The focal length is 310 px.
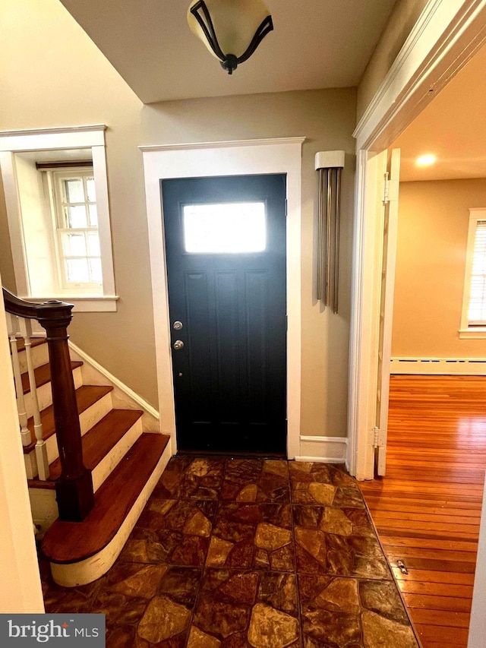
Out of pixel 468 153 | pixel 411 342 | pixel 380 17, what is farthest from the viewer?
pixel 411 342

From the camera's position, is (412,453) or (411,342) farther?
(411,342)

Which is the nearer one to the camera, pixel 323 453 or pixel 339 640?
pixel 339 640

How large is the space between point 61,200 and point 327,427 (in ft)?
9.47

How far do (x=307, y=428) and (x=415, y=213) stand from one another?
134 inches

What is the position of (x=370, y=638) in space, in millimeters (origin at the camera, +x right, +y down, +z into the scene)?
(512, 1257, 1240)

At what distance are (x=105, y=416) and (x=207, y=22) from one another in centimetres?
240

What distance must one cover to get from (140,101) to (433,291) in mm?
4093

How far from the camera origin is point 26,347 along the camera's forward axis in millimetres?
1551

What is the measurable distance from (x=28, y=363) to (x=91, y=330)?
94 centimetres

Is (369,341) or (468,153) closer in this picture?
(369,341)

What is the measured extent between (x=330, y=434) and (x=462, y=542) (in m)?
0.93

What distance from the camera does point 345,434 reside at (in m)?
2.36

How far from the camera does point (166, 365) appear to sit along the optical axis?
7.96 ft

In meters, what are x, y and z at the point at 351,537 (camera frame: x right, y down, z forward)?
(0.60, 1.18, 1.71)

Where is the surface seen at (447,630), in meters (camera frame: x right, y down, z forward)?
(0.84, 1.27, 1.28)

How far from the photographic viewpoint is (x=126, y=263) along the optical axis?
236 centimetres

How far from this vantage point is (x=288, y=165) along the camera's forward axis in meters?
2.11

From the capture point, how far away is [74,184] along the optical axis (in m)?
2.65

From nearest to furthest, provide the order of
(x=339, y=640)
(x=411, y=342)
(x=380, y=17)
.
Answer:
1. (x=339, y=640)
2. (x=380, y=17)
3. (x=411, y=342)

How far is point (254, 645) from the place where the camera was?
1225 millimetres

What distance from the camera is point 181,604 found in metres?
1.38

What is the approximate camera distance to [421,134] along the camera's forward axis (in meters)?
2.68
